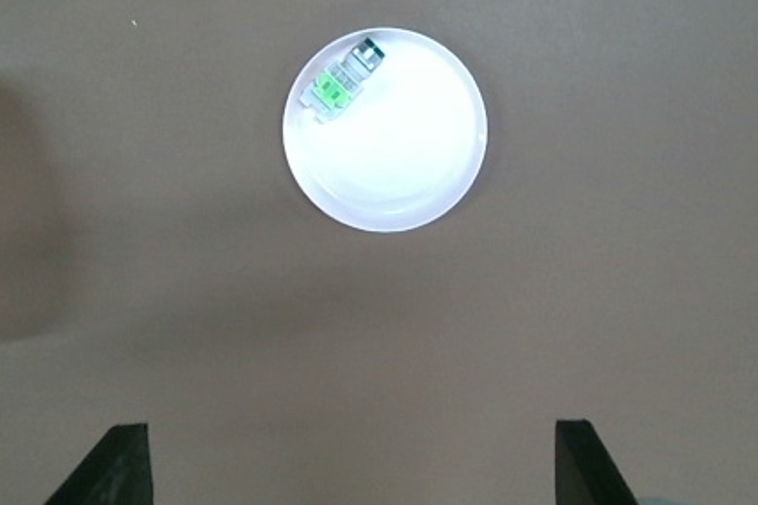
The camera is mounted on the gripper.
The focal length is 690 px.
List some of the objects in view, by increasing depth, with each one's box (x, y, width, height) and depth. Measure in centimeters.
- small clear vial: [301, 37, 83, 86]; 60.7 cm
- white round plate: [283, 28, 205, 205]; 64.0 cm

